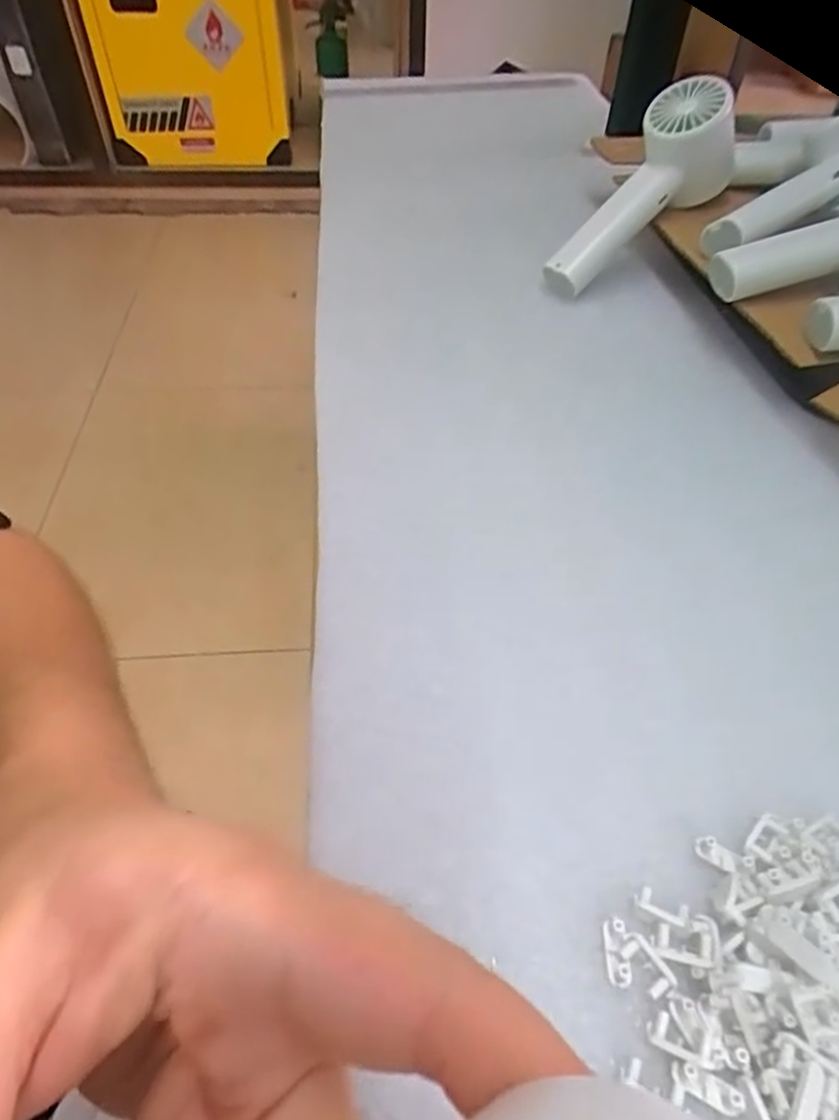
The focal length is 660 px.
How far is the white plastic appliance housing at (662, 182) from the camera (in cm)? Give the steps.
Opposite edges: (718, 77), (573, 299)
Actual size ≈ 20.3 cm
Size in the image = √((718 − 573)² + (299 − 77)²) = 265 px
Distance from the camera = focal length × actual size ÷ size in the image = 660 × 20.3 ÷ 265 = 50.6 cm
